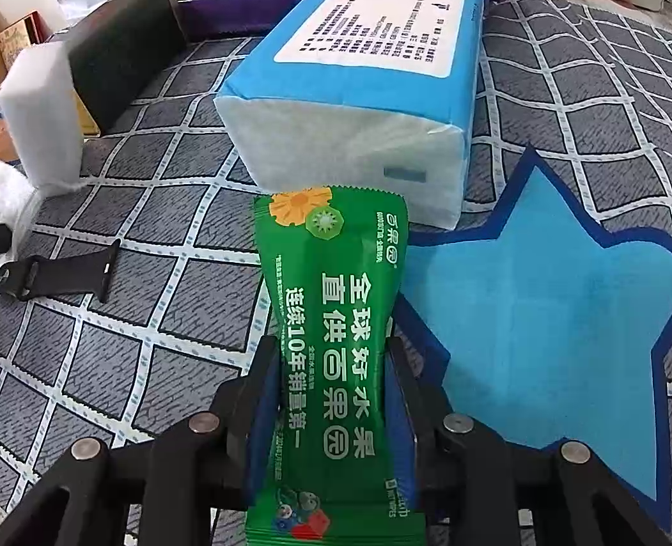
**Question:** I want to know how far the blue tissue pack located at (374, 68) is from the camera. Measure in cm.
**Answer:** 11.8

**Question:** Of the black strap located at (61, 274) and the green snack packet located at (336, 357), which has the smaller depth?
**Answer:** green snack packet

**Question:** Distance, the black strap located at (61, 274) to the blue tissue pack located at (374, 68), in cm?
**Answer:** 17.3

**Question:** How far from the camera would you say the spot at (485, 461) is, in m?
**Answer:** 0.066

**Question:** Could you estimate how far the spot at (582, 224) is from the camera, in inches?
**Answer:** 5.5

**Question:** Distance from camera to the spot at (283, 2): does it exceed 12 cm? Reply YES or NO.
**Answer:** YES

